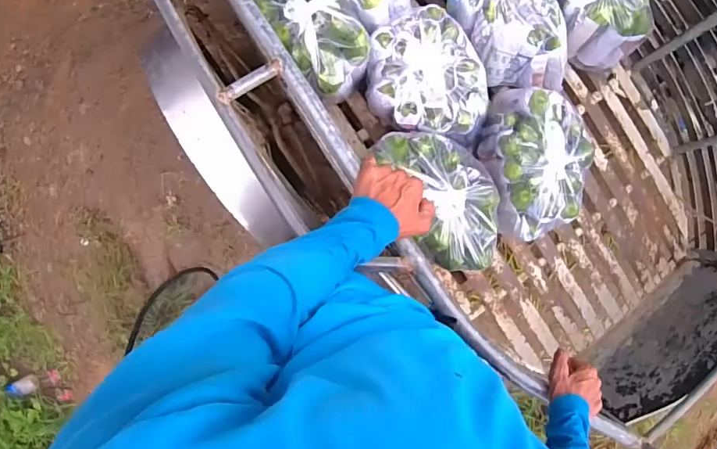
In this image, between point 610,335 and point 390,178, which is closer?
point 390,178

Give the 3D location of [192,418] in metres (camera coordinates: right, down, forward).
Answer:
(-0.077, 0.093, 0.202)

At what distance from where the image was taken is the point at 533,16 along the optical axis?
877 millimetres

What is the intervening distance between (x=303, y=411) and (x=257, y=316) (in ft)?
0.574

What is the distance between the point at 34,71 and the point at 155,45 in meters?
0.984

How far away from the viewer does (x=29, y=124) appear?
136.7cm

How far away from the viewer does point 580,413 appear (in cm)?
58.4

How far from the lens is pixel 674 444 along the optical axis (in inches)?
58.56

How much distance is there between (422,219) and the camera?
2.085 ft

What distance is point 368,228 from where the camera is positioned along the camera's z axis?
558mm

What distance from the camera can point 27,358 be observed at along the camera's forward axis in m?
1.413

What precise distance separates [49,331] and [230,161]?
116.9 centimetres

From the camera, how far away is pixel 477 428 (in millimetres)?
282

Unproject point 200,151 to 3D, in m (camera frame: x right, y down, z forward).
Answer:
(-0.265, -0.118, 0.767)

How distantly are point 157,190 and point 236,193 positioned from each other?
0.667 metres

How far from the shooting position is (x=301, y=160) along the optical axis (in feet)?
3.733

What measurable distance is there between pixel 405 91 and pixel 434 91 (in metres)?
0.056

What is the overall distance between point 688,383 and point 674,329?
0.208 m

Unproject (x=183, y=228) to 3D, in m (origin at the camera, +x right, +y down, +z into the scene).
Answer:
(-0.536, 0.022, 1.405)
